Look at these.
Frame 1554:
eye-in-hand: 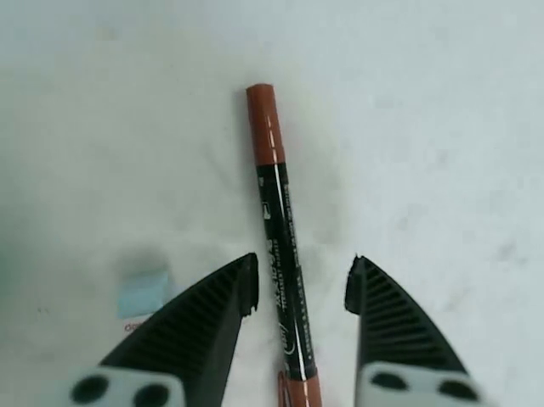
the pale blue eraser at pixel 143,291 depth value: 14 cm
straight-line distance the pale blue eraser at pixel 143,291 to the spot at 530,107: 17 cm
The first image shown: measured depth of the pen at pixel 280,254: 15 cm
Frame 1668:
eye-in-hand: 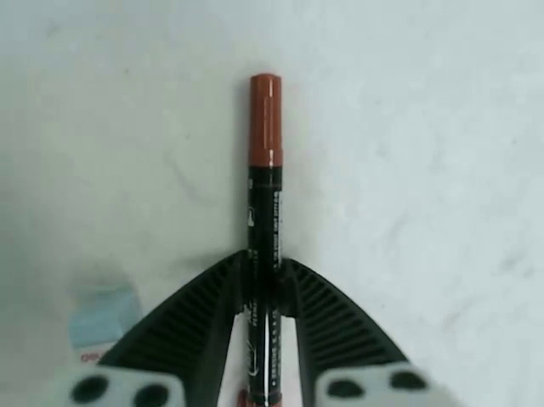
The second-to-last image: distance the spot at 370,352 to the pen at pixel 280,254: 7 cm
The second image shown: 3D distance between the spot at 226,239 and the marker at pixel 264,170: 3 cm
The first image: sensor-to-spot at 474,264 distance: 16 cm
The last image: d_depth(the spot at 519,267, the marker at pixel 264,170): 2 cm
